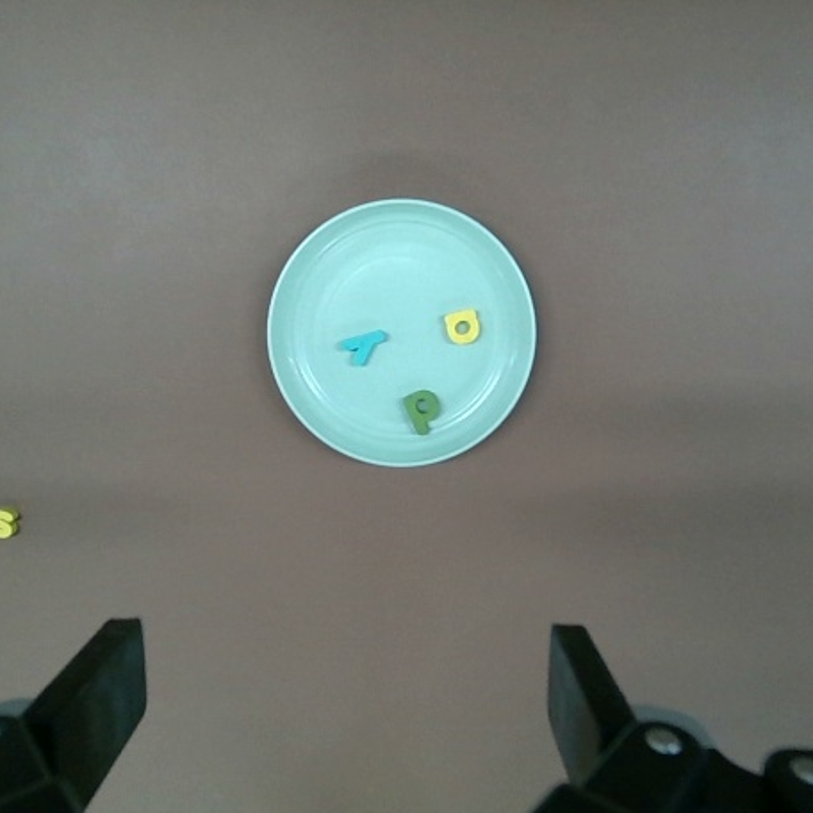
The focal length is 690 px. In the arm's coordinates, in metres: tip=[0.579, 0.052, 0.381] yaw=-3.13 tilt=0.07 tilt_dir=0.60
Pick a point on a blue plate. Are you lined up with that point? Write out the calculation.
Blue plate: pixel (396, 384)
Spot straight below the gripper: (407, 390)
Gap right in the image ≈ -0.009 m
Gap up in the image ≈ 0.005 m
Image right, in the arm's axes = (cos(yaw), sin(yaw)) = (cos(-3.13), sin(-3.13)) = (-1.000, -0.012)
Image up, in the arm's axes = (-sin(yaw), cos(yaw)) = (0.012, -1.000)
Move = gap right × image right + gap up × image up = -0.009 × (-1.000, -0.012) + 0.005 × (0.012, -1.000) = (0.009, -0.005) m
Target = tip + move = (0.579, 0.052) + (0.009, -0.005) = (0.588, 0.047) m
Distance to move = √(0.009² + (-0.005)²) = 0.010 m
Lined up (within 0.02 m)? 0.010 < 0.02, so yes
